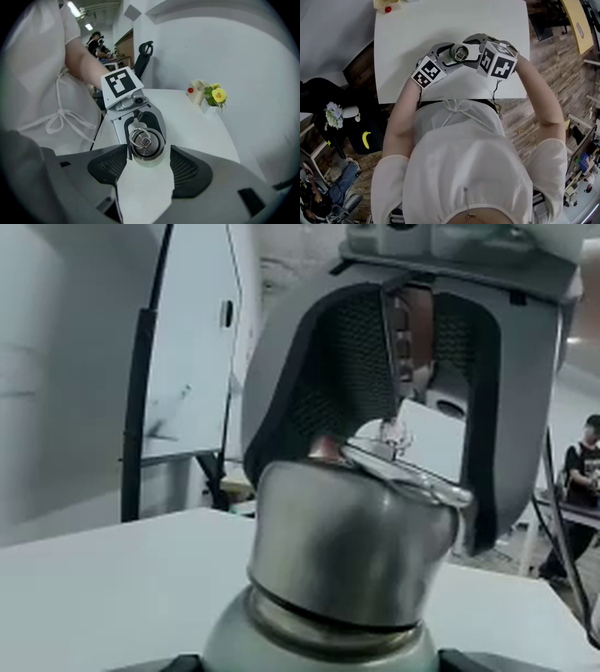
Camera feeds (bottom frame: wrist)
From the lens, the steel lid at pixel (350, 541) is about 6.3 centimeters away.
The breadth of the steel lid at pixel (350, 541) is about 4.1 centimeters.
